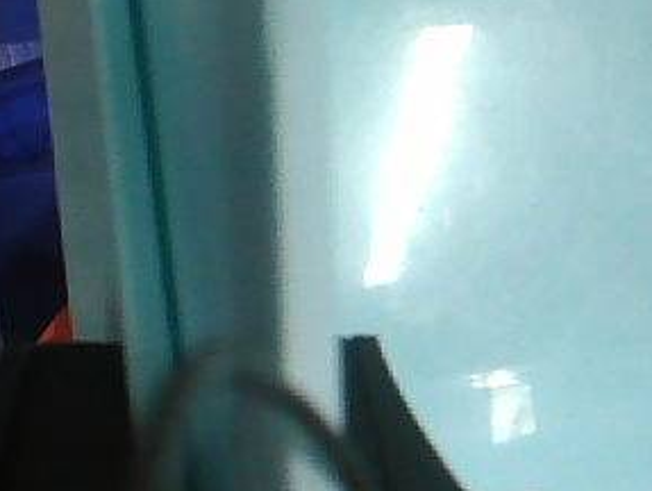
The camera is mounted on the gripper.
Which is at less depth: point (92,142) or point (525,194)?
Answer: point (92,142)
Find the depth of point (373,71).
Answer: roughly 18.0 cm
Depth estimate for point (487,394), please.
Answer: roughly 20.4 cm
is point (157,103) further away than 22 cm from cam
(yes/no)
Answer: no
